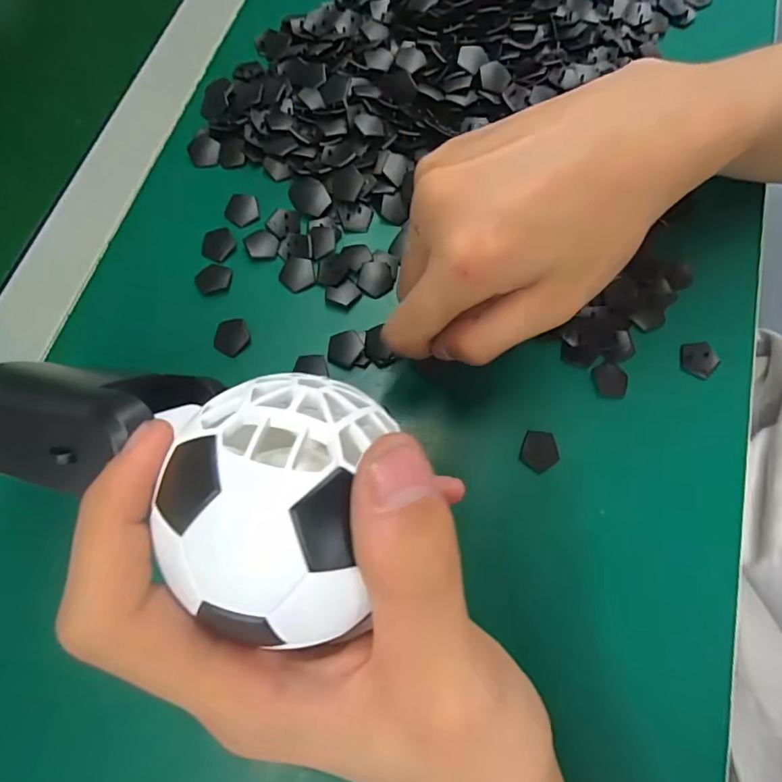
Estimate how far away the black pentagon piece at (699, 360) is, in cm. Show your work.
Edge pixels: (679, 361), (720, 361)
Actual span: about 2.1 cm
Apparent span = 720 - 679 = 41 px
Focal length: about 480 px
Depth = focal length * actual span / apparent span = 480 * 2.1 / 41 = 24.6 cm
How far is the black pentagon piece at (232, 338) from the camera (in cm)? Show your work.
Edge pixels: (232, 319), (232, 357)
Actual span: about 2.0 cm
Apparent span = 357 - 319 = 38 px
Depth = focal length * actual span / apparent span = 480 * 2.0 / 38 = 25.3 cm
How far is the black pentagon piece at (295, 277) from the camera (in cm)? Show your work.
Edge pixels: (279, 275), (315, 274)
Actual span: about 2.0 cm
Apparent span = sqrt((315 - 279)^2 + (275 - 274)^2) = 36 px
Depth = focal length * actual span / apparent span = 480 * 2.0 / 36 = 26.7 cm
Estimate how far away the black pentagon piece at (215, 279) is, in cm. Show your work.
Edge pixels: (194, 279), (231, 279)
Actual span: about 2.0 cm
Apparent span = 231 - 194 = 37 px
Depth = focal length * actual span / apparent span = 480 * 2.0 / 37 = 25.9 cm
